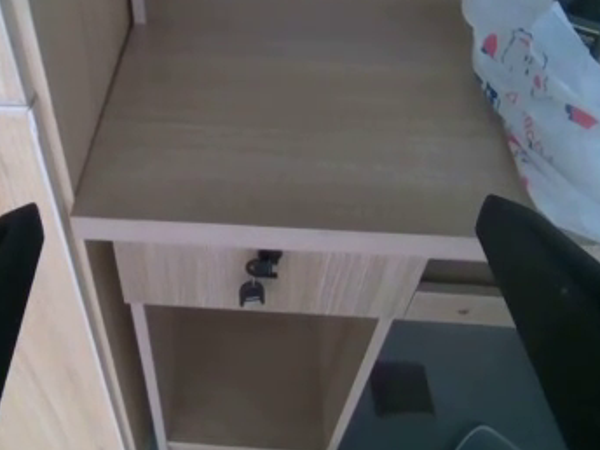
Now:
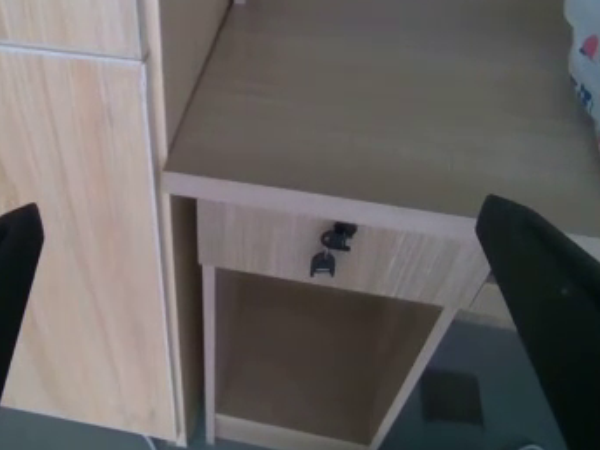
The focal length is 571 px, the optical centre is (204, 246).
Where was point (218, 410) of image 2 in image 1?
[171, 439]
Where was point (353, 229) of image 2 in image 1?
[277, 255]
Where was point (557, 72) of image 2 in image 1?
[462, 70]
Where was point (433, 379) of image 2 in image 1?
[381, 374]
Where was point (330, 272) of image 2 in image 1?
[260, 299]
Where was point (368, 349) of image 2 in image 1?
[315, 354]
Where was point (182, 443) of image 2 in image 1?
out of view
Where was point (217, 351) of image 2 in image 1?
[160, 382]
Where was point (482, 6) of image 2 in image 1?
[385, 7]
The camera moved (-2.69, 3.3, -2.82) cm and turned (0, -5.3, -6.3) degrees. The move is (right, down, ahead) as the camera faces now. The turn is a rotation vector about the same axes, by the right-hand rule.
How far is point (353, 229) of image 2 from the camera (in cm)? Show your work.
Same point in image 1: (277, 255)
Lens distortion: small
With the camera's turn undone = (277, 255) rotated by (0, 5.3, 6.3) degrees = (330, 266)
Shift in y = 266 - 229 = 37 px
Pixels from centre = 266 - 246 = 20 px
Depth = (focal length * move down - pixels from centre * move ahead) / shift = (571 * 3.3 - 20 * (-2.82)) / 37 = (1884.3 - (-56.4)) / 37 = 1940.7 / 37 = 52.5 cm
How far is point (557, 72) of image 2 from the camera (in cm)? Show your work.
Same point in image 1: (462, 70)
Lens distortion: small
With the camera's turn undone = (462, 70) rotated by (0, 5.3, 6.3) degrees = (548, 95)
Shift in y = 95 - 72 = 23 px
Pixels from centre = 95 - 246 = -151 px
Depth = (focal length * move down - pixels from centre * move ahead) / shift = (571 * 3.3 - (-151) * (-2.82)) / 23 = (1884.3 - 425.82) / 23 = 1458.48 / 23 = 63.4 cm
